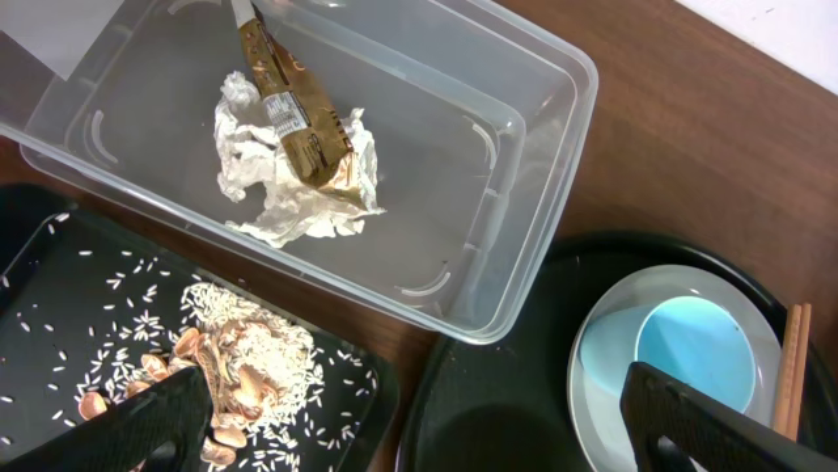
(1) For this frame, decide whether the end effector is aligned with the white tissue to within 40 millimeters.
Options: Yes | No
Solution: No
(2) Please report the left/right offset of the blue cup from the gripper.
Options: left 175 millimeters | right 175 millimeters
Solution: right 175 millimeters
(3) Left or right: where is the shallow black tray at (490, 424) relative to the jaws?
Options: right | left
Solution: right
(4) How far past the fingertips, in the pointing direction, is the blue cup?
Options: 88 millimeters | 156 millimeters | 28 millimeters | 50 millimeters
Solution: 156 millimeters
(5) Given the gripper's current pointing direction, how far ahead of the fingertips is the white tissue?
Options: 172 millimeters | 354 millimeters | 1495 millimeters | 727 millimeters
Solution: 172 millimeters
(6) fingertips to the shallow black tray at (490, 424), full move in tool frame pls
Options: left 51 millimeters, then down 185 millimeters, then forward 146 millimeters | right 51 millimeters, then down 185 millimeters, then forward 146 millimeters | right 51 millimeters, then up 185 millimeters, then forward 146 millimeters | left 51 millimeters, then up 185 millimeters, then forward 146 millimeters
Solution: right 51 millimeters, then down 185 millimeters, then forward 146 millimeters
